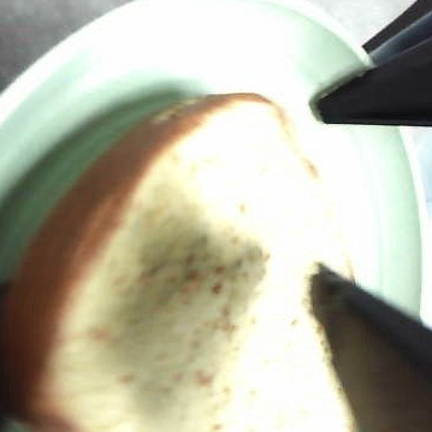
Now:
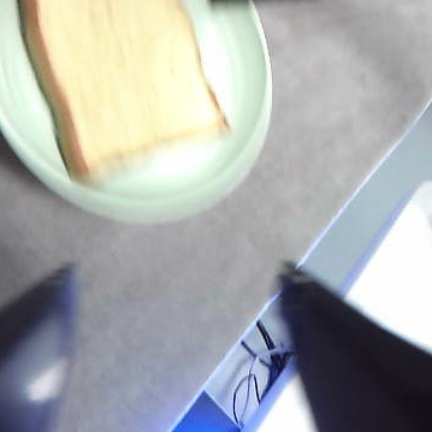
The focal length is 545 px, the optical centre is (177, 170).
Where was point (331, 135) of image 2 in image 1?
hidden
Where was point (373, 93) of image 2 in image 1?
hidden
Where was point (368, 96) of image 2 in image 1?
hidden
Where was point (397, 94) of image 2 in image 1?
hidden
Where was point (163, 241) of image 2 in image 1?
hidden
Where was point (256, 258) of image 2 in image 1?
hidden
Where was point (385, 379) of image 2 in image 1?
on the gripper
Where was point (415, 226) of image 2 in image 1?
out of view
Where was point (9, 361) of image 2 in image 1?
on the gripper
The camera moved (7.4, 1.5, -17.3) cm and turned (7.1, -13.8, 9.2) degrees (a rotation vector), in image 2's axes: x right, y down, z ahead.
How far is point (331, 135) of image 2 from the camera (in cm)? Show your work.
Same point in image 1: hidden, so can't triangulate
Estimated depth ≈ 51.5 cm
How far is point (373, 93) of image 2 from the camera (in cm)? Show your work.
Same point in image 1: hidden, so can't triangulate
Estimated depth ≈ 56.7 cm
